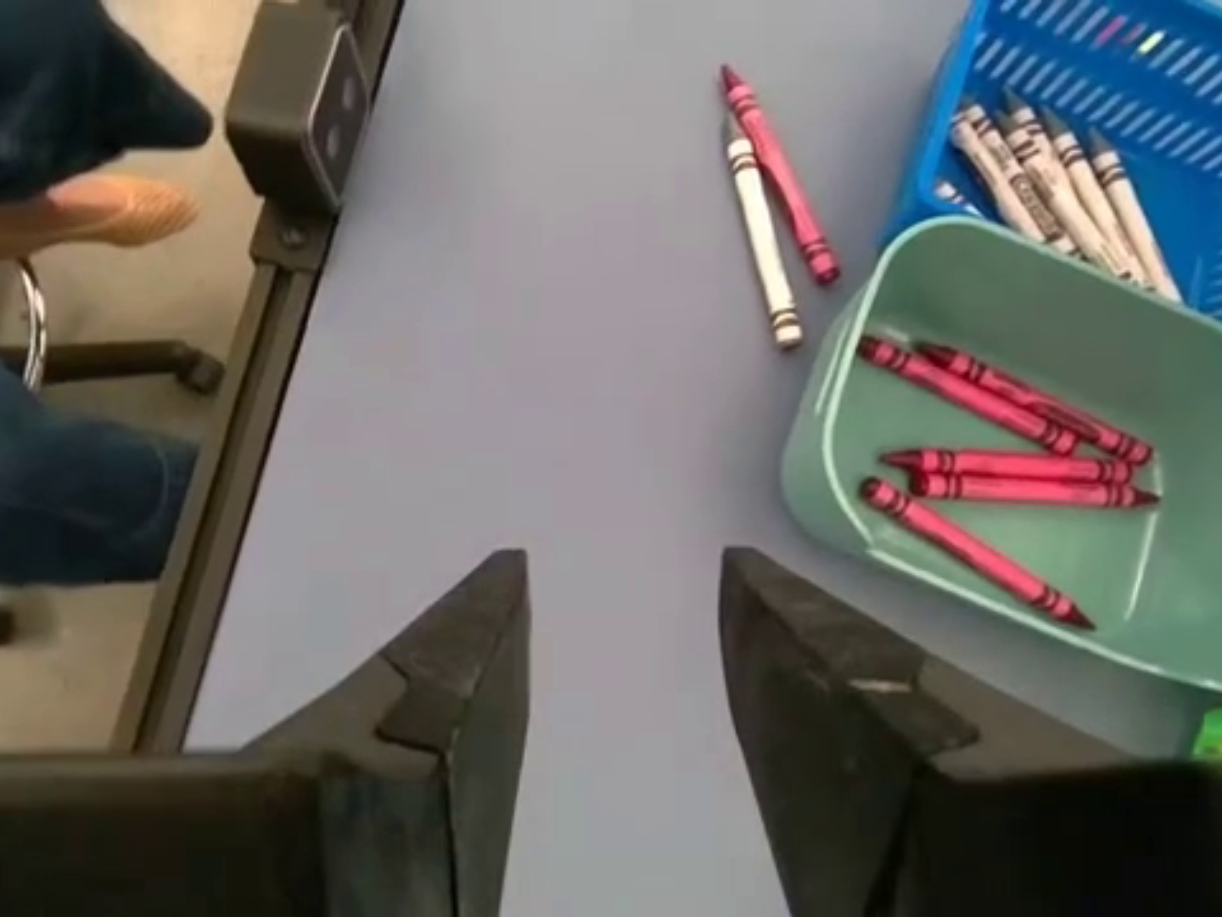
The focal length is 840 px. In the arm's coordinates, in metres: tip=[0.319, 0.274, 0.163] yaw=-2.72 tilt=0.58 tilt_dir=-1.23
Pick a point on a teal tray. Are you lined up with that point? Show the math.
Teal tray: pixel (1164, 566)
Going straight down, the gripper lands at: (561, 626)
Error right in the picture ≈ 0.206 m
Error up in the picture ≈ 0.019 m
Picture right, in the arm's axes = (cos(yaw), sin(yaw)) = (cos(-2.72), sin(-2.72)) = (-0.912, -0.409)
Picture up, in the arm's axes = (-sin(yaw), cos(yaw)) = (0.409, -0.912)
Move = error right · picture right + error up · picture up = 0.206 · (-0.912, -0.409) + 0.019 · (0.409, -0.912) = (-0.180, -0.102) m
New position = tip + move = (0.319, 0.274) + (-0.180, -0.102) = (0.139, 0.172) m
Length of the move = √((-0.180)² + (-0.102)²) = 0.207 m
Lined up (within 0.02 m)? 0.207 ≥ 0.02, so no
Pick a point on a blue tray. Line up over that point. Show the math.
Blue tray: pixel (1121, 133)
Going straight down, the gripper lands at: (561, 626)
Error right in the picture ≈ 0.216 m
Error up in the picture ≈ 0.186 m
Picture right, in the arm's axes = (cos(yaw), sin(yaw)) = (cos(-2.72), sin(-2.72)) = (-0.912, -0.409)
Picture up, in the arm's axes = (-sin(yaw), cos(yaw)) = (0.409, -0.912)
Move = error right · picture right + error up · picture up = 0.216 · (-0.912, -0.409) + 0.186 · (0.409, -0.912) = (-0.121, -0.258) m
New position = tip + move = (0.319, 0.274) + (-0.121, -0.258) = (0.198, 0.016) m
Length of the move = √((-0.121)² + (-0.258)²) = 0.285 m
Already lined up (within 0.02 m)? 0.285 ≥ 0.02, so no
